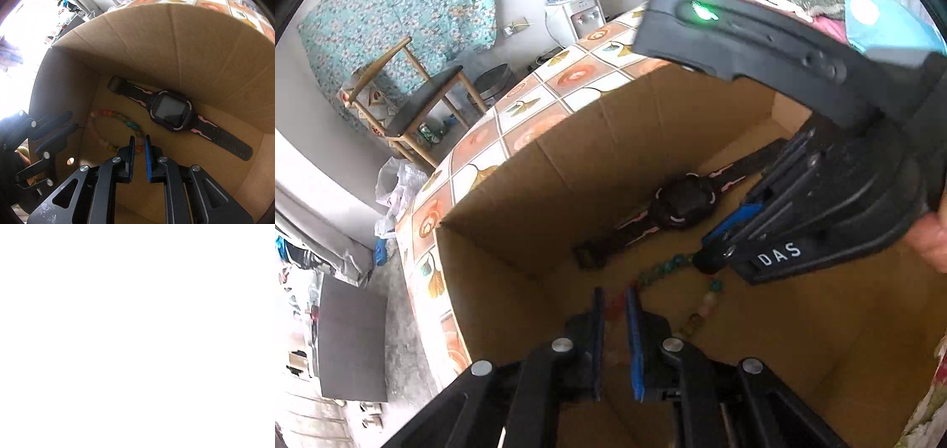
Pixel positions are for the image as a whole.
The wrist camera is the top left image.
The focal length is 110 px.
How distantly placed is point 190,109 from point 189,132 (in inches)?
1.18

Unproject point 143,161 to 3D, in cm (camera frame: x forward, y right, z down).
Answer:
(13.7, 0.5, 6.6)

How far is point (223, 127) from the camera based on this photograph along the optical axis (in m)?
0.11

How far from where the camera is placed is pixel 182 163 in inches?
4.64

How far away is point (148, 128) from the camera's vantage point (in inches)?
5.49

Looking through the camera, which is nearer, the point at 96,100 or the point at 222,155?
the point at 222,155

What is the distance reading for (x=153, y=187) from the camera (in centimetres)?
12.7

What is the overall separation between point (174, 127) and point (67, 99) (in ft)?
0.48

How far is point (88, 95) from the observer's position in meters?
0.16

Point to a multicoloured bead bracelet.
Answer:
(118, 115)

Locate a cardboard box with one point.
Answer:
(197, 51)

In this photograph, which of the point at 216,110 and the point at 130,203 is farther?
the point at 130,203

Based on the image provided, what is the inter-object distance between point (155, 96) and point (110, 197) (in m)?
0.11

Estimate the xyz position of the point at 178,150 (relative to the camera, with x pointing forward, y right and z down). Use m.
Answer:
(0.122, 0.048, 0.047)

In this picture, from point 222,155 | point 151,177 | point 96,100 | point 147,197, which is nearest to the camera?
point 151,177

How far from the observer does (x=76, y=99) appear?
5.45 inches

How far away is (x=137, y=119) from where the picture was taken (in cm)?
14.6

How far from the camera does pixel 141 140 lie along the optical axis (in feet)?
0.45

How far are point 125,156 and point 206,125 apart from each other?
9.9 cm
